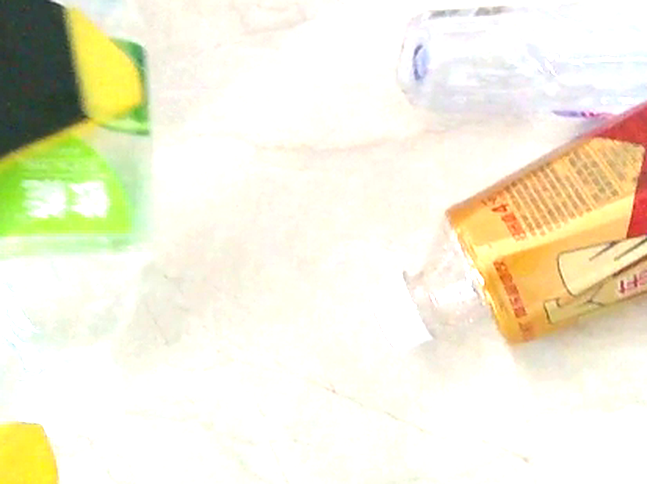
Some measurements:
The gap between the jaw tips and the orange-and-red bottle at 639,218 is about 6.7 inches.
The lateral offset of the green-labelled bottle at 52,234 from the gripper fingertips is 3.5 inches to the left.
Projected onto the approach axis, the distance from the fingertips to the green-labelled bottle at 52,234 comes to 3.6 inches.
